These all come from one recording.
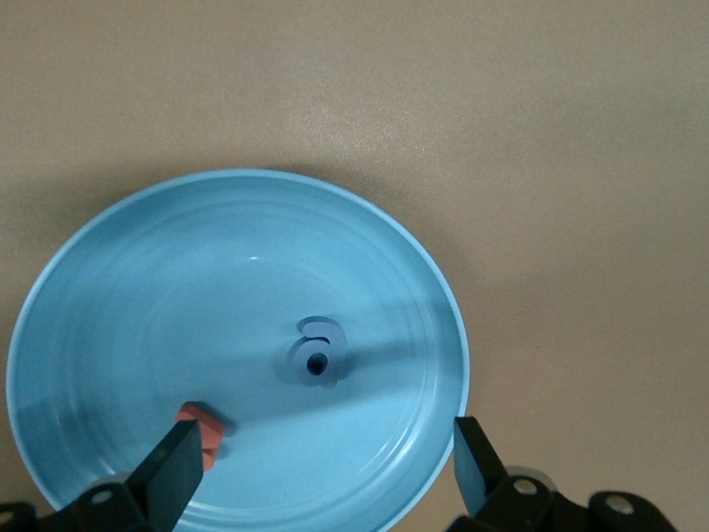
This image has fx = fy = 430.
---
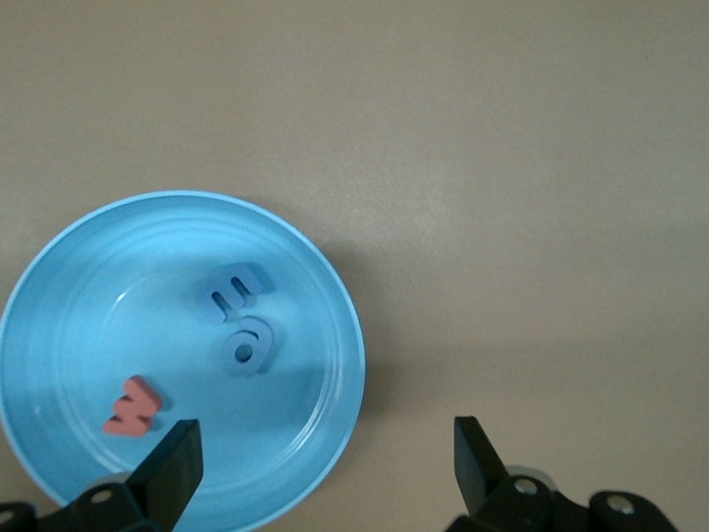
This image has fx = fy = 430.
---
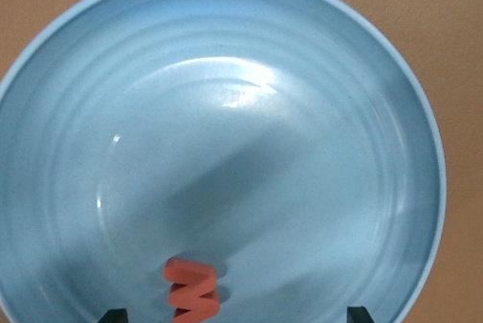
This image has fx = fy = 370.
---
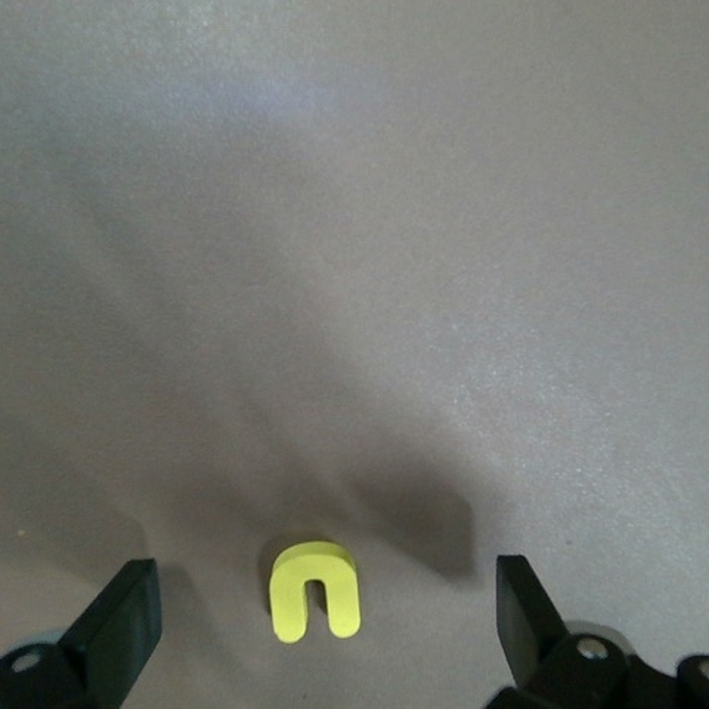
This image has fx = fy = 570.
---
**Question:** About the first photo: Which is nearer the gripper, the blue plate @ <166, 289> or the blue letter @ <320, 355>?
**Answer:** blue letter

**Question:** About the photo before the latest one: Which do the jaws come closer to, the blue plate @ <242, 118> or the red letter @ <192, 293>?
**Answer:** red letter

